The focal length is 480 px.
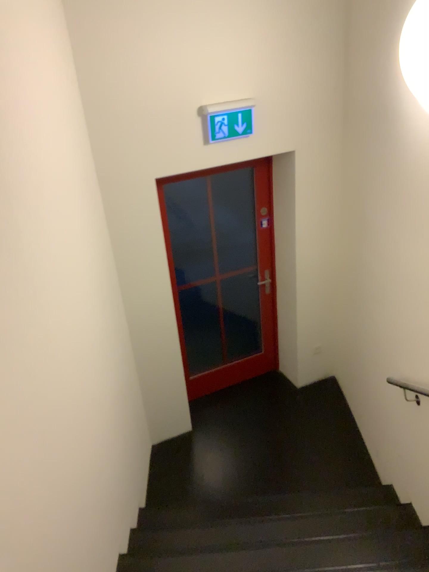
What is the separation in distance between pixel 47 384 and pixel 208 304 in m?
2.61

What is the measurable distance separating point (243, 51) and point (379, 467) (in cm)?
284

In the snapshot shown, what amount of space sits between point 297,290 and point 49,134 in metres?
2.48

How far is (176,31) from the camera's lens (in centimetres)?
271

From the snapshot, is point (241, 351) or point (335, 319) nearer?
point (335, 319)

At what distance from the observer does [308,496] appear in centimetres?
310

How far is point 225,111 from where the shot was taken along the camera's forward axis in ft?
9.88

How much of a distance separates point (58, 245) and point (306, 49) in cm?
214

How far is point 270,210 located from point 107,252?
135 centimetres

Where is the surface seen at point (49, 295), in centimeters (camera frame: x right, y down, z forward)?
(-62, 6, 182)

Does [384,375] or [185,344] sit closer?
[384,375]

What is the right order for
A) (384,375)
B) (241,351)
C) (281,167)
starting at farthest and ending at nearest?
(241,351) > (281,167) > (384,375)

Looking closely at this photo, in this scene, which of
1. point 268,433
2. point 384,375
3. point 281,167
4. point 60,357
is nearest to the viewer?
point 60,357

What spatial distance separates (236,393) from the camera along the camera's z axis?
4332mm

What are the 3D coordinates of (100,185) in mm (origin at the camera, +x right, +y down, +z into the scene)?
(-677, -565, 2873)

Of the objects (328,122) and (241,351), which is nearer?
(328,122)

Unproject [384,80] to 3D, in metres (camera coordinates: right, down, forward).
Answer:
(0.91, -1.06, 2.56)

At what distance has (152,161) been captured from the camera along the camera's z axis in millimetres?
2961

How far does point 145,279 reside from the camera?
3.26 metres

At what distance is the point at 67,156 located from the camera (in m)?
2.26

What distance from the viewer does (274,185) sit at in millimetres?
3549

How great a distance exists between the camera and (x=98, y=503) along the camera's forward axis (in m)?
2.22

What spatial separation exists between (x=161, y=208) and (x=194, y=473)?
6.42ft
